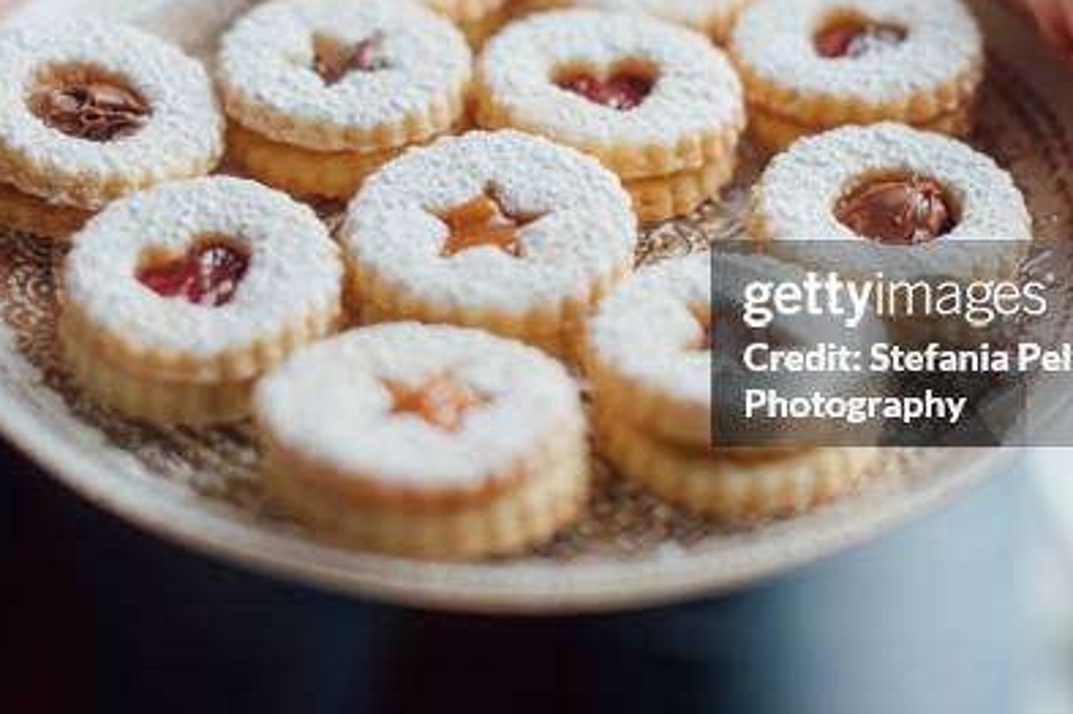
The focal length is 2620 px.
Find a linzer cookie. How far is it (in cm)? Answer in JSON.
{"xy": [423, 442], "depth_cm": 48.5}
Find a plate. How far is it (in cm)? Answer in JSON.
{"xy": [211, 464], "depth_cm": 50.6}
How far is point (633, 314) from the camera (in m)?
0.515
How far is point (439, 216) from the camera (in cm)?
54.6
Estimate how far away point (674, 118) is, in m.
0.573
